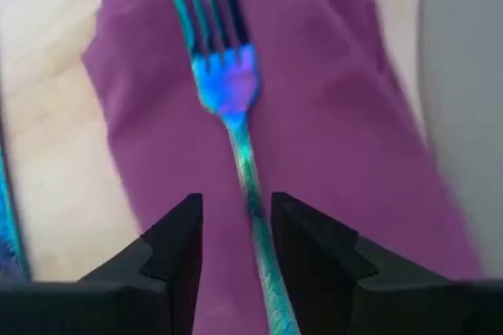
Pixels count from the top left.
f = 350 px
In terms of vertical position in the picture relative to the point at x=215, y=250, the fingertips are further up.
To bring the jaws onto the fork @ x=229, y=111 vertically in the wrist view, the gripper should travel 21 mm up.
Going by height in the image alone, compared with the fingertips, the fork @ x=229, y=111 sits higher.
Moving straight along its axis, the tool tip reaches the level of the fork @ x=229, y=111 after 38 mm.
